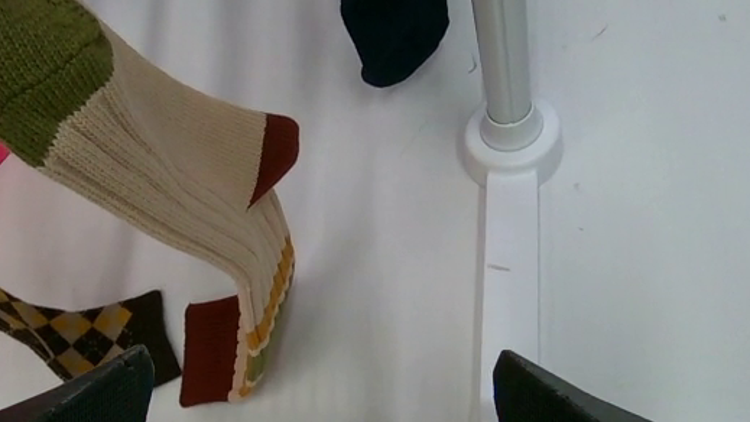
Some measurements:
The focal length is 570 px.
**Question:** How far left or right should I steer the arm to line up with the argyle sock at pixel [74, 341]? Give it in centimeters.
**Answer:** Left 16.6 centimeters.

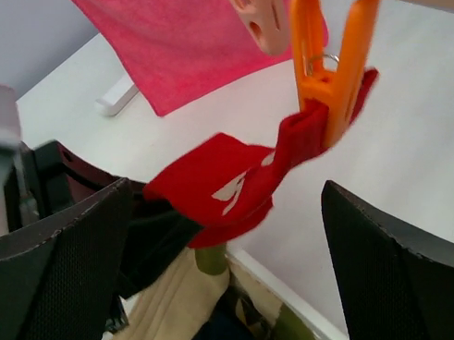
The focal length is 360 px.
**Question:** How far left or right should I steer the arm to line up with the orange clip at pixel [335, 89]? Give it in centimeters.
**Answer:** Right 3.7 centimeters.

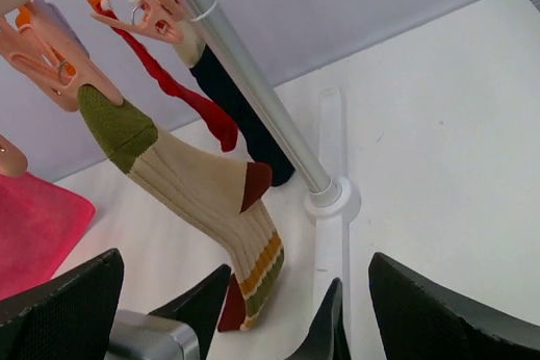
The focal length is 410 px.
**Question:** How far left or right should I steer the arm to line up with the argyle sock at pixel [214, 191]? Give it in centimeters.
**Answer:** Left 2.6 centimeters.

